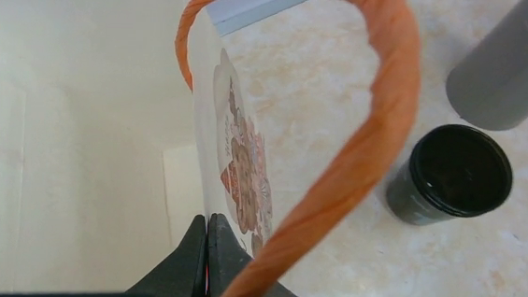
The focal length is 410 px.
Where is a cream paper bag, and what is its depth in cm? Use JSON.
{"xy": [55, 139], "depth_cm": 26.8}
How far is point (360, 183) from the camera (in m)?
0.061
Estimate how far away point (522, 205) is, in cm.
46.7
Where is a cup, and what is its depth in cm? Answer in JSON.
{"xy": [451, 181], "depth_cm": 39.5}
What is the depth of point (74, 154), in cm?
28.3
